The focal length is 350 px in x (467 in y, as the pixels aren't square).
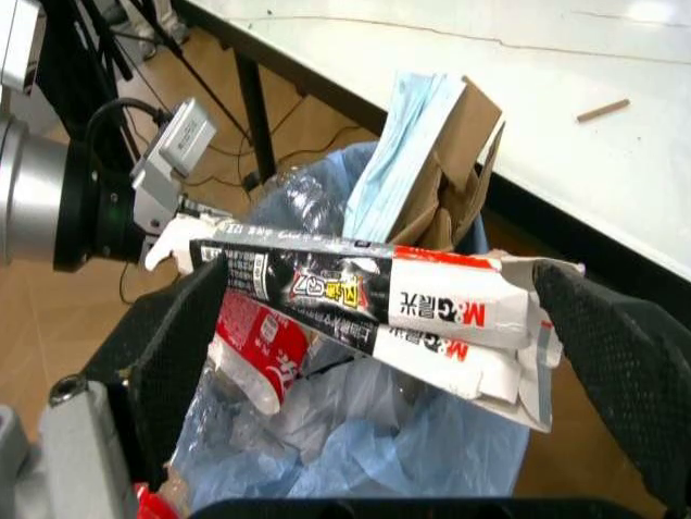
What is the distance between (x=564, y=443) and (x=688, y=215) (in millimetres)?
810

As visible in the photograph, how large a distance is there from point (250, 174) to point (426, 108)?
4.892ft

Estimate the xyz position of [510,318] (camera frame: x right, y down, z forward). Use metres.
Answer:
(0.053, 0.014, 0.113)

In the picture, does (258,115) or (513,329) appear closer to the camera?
(513,329)

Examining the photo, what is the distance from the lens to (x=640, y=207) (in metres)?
0.214

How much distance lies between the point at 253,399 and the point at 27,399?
63.12 inches

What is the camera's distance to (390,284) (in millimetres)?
130

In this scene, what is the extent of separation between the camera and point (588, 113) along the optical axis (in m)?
0.261

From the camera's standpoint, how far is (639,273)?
21.0cm

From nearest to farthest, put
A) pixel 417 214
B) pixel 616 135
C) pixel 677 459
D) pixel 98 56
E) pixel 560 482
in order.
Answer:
pixel 677 459 → pixel 417 214 → pixel 616 135 → pixel 560 482 → pixel 98 56

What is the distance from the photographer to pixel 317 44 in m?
0.413

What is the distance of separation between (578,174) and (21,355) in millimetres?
1942

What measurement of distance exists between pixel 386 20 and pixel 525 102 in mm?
193

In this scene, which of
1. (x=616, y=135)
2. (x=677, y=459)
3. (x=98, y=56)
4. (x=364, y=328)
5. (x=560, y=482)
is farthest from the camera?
(x=98, y=56)

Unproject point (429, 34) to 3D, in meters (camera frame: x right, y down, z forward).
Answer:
(0.088, -0.177, 0.367)

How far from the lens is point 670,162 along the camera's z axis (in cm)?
22.5

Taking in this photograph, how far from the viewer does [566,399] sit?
899 millimetres

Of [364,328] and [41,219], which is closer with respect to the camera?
[364,328]

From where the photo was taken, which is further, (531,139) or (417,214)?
(531,139)

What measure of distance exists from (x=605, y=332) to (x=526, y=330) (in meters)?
0.029

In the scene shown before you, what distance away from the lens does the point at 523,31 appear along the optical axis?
333 mm

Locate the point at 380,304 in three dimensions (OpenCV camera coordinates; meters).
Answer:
(0.013, 0.012, 0.132)

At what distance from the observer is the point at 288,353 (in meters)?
0.234
